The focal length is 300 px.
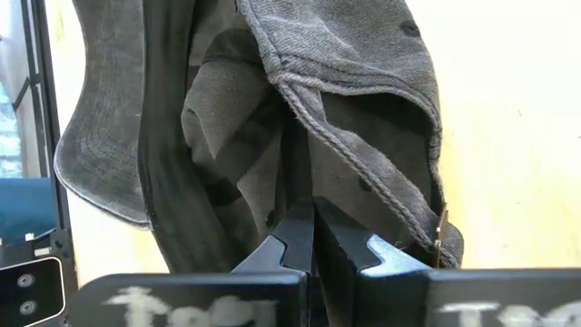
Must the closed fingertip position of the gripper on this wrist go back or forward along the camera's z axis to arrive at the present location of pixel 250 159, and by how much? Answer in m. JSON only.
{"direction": "forward", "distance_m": 0.030}

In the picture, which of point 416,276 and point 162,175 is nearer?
point 416,276

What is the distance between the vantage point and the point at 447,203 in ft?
0.41

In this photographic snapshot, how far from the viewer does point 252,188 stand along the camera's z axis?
0.464ft

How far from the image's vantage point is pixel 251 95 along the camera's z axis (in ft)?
0.44

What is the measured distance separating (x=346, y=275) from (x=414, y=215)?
0.150 feet

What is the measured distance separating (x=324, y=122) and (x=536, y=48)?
93 mm

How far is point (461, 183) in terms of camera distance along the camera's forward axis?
4.89 inches

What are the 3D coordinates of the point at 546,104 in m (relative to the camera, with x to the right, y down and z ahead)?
(0.100, -0.023, 0.113)

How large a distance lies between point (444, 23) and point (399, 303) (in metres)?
0.13

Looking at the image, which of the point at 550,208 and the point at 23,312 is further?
the point at 23,312

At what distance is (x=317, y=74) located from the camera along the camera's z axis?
9.9cm

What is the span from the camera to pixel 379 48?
114 millimetres

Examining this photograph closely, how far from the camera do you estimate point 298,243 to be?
0.07m

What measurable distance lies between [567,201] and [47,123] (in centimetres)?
35.5

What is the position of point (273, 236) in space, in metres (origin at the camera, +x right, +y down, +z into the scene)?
(-0.004, 0.018, 0.073)

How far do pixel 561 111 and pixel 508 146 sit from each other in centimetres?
2.1

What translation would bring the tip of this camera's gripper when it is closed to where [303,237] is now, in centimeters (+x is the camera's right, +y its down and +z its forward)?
(-0.7, 0.0, -3.6)

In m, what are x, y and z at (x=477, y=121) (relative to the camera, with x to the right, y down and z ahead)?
(0.079, -0.018, 0.123)

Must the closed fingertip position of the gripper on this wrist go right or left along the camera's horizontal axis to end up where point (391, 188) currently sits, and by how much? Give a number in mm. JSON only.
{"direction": "right", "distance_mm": 24}

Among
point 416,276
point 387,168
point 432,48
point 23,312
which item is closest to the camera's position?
point 416,276

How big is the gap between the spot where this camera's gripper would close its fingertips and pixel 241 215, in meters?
0.06

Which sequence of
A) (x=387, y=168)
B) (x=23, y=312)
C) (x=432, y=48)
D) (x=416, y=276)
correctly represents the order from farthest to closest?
(x=23, y=312) → (x=432, y=48) → (x=387, y=168) → (x=416, y=276)

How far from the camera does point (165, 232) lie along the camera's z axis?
5.81 inches

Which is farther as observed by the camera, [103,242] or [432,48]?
[103,242]

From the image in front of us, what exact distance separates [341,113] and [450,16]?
7.1 centimetres

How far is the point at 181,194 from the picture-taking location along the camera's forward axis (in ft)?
0.50
